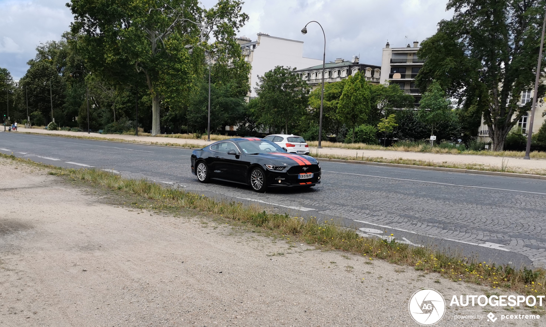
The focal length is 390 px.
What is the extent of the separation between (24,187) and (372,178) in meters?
10.5

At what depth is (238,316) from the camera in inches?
128

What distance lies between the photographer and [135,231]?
5.77m

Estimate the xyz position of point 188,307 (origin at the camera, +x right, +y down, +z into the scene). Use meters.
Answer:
(-0.73, 1.25, 3.39)

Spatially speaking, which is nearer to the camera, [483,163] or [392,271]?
[392,271]

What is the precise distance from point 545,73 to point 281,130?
30.8 meters

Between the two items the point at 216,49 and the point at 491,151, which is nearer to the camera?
the point at 491,151

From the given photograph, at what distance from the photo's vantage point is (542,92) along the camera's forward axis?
35844mm

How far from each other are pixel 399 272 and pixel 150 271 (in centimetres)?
271

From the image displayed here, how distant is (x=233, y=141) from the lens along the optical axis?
11477 millimetres

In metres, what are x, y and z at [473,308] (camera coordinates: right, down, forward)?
(1.80, 1.30, 3.51)

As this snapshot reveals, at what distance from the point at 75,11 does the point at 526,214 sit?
45648 mm

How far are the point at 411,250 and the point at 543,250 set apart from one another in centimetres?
229

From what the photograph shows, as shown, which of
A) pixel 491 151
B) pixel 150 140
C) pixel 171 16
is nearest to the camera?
pixel 491 151

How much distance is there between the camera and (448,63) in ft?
115

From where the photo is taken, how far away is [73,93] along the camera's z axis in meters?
71.1

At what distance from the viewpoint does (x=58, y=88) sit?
7531cm

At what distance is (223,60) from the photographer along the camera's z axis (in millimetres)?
41938

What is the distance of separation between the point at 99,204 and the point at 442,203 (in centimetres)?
756

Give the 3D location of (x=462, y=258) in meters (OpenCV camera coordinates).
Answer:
(2.36, 1.18, 4.86)

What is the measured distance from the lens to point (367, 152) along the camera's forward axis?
2678 centimetres

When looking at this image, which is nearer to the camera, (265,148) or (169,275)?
(169,275)

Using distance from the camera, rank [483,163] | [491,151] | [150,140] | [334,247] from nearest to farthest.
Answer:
[334,247], [483,163], [491,151], [150,140]
